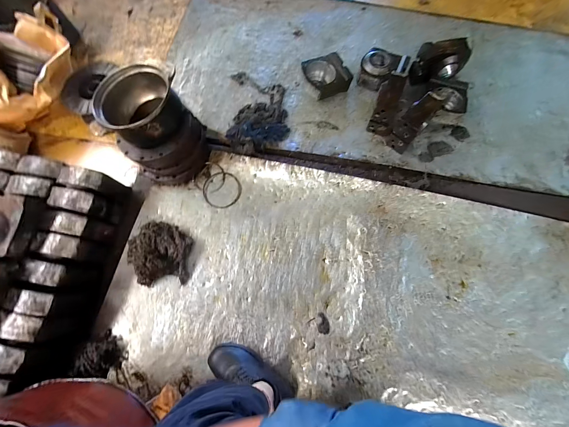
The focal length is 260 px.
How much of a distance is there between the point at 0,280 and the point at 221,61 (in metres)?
1.038

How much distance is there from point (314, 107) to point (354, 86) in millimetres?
201

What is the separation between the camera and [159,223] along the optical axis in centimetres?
82.8

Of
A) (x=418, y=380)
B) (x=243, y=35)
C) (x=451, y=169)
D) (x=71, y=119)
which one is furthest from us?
(x=243, y=35)

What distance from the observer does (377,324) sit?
29.44 inches

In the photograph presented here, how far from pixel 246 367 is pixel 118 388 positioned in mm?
294

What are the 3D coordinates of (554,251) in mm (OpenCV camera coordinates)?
(755, 107, 724)

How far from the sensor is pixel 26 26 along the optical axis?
93.0 cm

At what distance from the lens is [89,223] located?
76.6cm

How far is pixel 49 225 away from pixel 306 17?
1.300m

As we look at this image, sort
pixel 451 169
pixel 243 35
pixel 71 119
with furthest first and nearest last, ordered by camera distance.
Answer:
pixel 243 35, pixel 71 119, pixel 451 169

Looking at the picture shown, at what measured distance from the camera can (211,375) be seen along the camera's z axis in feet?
2.398

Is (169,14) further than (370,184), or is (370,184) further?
(169,14)

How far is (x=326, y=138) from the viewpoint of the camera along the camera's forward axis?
0.960 meters

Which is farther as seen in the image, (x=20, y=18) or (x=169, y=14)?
(x=169, y=14)

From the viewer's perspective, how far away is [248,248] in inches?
33.41

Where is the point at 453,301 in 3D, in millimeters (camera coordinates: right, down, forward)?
(497, 259, 761)

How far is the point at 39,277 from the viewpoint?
2.277 ft

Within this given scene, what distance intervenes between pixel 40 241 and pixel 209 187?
49.3cm

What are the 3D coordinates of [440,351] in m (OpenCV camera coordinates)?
(0.445, 0.395, 0.739)

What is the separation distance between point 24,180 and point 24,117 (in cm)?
40.1

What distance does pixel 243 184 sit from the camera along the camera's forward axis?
90.0cm
